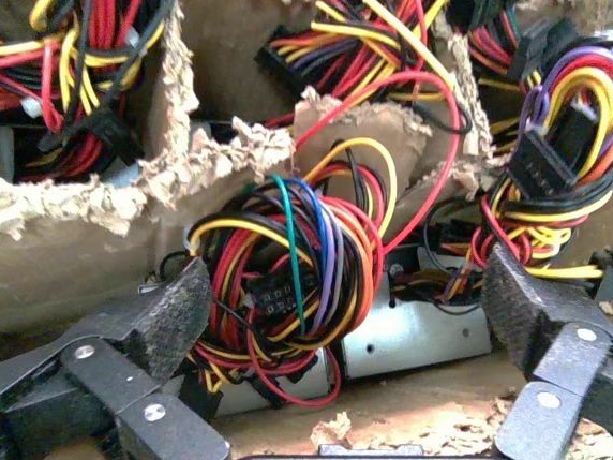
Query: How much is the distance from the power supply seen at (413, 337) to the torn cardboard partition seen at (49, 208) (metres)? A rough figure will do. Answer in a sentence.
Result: The distance of the power supply seen at (413, 337) from the torn cardboard partition seen at (49, 208) is about 0.18 m.
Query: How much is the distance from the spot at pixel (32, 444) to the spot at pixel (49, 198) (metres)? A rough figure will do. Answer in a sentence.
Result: The distance of the spot at pixel (32, 444) from the spot at pixel (49, 198) is about 0.06 m.
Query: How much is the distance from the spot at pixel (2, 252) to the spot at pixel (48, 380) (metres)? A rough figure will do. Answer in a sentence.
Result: The distance of the spot at pixel (2, 252) from the spot at pixel (48, 380) is about 0.05 m.
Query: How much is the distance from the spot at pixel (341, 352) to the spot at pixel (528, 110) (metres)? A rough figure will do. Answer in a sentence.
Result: The distance of the spot at pixel (341, 352) from the spot at pixel (528, 110) is about 0.14 m.
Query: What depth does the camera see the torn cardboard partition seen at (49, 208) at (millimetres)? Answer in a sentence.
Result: The torn cardboard partition seen at (49, 208) appears at a camera distance of 117 mm.
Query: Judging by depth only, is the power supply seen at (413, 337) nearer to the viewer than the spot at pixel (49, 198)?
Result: no
